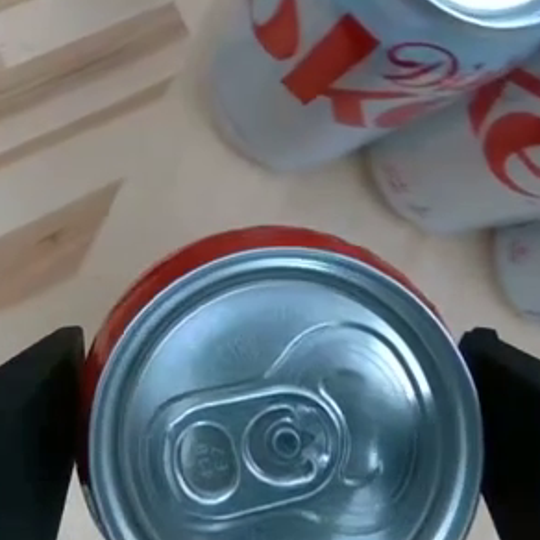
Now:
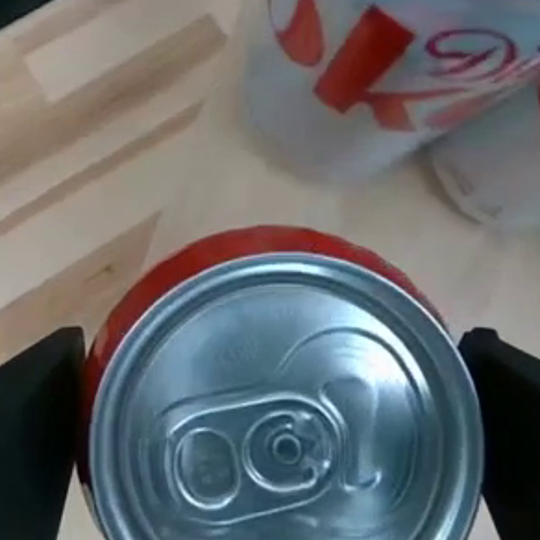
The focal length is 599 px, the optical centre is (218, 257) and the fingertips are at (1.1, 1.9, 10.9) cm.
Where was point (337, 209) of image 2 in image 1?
[284, 196]
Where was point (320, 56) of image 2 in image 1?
[294, 51]
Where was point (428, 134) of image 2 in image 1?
[376, 131]
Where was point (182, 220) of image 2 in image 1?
[138, 195]
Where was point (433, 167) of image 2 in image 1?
[370, 164]
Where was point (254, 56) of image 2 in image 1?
[225, 45]
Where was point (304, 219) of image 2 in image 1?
[256, 204]
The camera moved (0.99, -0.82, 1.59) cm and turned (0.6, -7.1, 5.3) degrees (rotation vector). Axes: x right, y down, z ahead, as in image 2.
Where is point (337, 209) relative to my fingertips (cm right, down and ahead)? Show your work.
Match in image 1: (284, 196)
Lens distortion: small
Corrected for the turn = (284, 196) rotated by (-0.6, 7.1, -5.3) degrees = (355, 192)
Parallax in x = 355 - 337 = 18 px
Pixels from centre = 355 - 218 = 137 px
Depth = (focal length · move right - pixels from centre · move ahead) / parallax = (599 · 0.99 - 137 · 1.59) / 18 = (593.01 - 217.83) / 18 = 375.18 / 18 = 20.8 cm
Right of the camera = (x - centre x) · depth / focal length = (337 - 218) · 20.8 / 599 = 4.1 cm
Down from the camera = (y - centre y) · depth / focal length = (209 - 257) · 20.8 / 599 = -1.7 cm
Offset = (right, down, depth) - fingertips = (4.1, -1.7, 20.8) - (1.1, 1.9, 10.9) = (3.0, -3.6, 9.9) cm
Between the fingers? no
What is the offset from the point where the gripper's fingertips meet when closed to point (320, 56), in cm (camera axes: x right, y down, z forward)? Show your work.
Match in image 1: (294, 51)
Lens distortion: small
Corrected for the turn = (294, 51) rotated by (-0.6, 7.1, -5.3) degrees = (351, 44)
Parallax in x = 351 - 320 = 31 px
Pixels from centre = 351 - 218 = 133 px
Depth = (focal length · move right - pixels from centre · move ahead) / parallax = (599 · 0.99 - 133 · 1.59) / 31 = (593.01 - 211.47) / 31 = 381.54 / 31 = 12.3 cm
Right of the camera = (x - centre x) · depth / focal length = (320 - 218) · 12.3 / 599 = 2.1 cm
Down from the camera = (y - centre y) · depth / focal length = (56 - 257) · 12.3 / 599 = -4.1 cm
Offset = (right, down, depth) - fingertips = (2.1, -4.1, 12.3) - (1.1, 1.9, 10.9) = (1.0, -6.0, 1.4) cm
Between the fingers? no
